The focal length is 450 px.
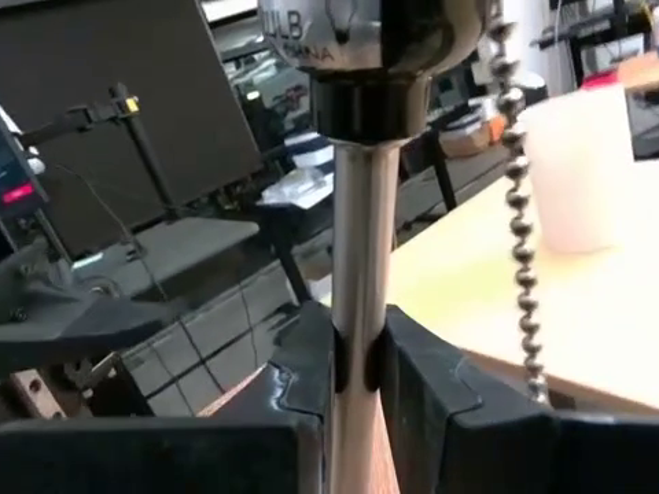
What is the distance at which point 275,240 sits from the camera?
2374 mm

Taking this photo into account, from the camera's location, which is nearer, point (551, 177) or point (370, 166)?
point (370, 166)

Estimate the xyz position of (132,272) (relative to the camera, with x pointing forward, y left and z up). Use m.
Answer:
(0.851, 0.384, -0.049)

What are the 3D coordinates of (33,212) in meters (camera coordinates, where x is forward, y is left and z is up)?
(0.783, 0.536, 0.064)

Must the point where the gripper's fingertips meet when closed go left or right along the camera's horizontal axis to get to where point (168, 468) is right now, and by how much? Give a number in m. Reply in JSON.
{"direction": "left", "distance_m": 0.020}

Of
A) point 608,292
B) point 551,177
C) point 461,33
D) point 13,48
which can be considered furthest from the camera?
point 13,48

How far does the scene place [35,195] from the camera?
2.453 ft

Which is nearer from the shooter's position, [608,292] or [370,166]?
[370,166]

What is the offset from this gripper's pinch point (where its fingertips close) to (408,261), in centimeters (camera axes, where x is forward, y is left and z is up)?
(88.7, -16.7, -1.3)

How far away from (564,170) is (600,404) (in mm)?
379

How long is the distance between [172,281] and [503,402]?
79.6 cm

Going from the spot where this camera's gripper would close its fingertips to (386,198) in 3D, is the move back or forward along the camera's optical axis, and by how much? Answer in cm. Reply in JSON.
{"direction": "back", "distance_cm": 2.6}

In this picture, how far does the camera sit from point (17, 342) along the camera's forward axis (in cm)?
15.1

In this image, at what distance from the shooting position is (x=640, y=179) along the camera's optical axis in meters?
0.928

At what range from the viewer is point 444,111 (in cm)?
295.2

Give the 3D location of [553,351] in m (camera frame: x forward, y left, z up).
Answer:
(0.570, -0.284, -0.133)

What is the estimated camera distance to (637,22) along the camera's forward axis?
7.433 feet

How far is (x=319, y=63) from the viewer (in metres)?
0.072

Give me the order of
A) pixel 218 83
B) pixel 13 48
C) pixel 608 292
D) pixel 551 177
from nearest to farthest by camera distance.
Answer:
pixel 608 292, pixel 551 177, pixel 13 48, pixel 218 83

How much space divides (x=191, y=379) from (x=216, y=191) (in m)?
1.114

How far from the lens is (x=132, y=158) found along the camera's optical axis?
1441 millimetres

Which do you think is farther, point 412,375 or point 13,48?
point 13,48

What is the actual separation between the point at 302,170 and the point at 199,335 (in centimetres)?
135.2

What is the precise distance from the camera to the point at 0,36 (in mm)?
2057

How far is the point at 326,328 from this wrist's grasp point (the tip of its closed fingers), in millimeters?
21

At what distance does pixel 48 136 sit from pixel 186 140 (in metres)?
1.738

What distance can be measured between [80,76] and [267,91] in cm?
125.7
